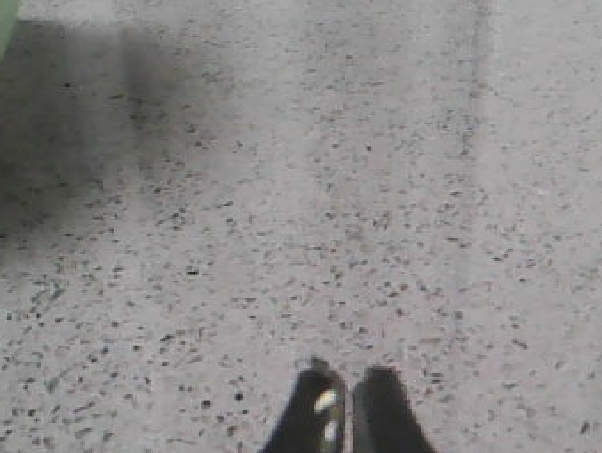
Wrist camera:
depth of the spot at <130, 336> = 217 mm
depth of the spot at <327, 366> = 205 mm
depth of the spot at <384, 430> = 96 mm
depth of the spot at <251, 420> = 193 mm
